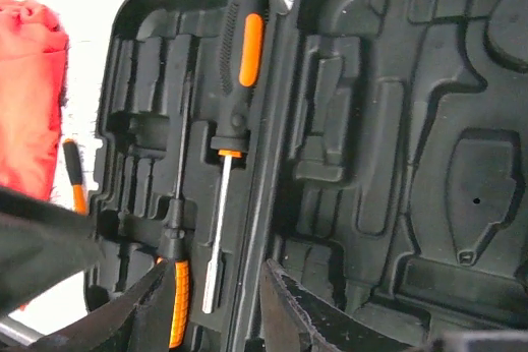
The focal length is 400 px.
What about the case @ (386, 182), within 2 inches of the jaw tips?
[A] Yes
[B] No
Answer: [B] No
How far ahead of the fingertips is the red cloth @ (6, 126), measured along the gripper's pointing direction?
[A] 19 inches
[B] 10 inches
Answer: [B] 10 inches
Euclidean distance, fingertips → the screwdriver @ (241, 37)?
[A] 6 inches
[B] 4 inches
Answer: [A] 6 inches
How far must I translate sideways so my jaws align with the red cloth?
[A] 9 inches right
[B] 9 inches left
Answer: [B] 9 inches left
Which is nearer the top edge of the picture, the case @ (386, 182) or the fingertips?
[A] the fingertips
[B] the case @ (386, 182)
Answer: [B] the case @ (386, 182)
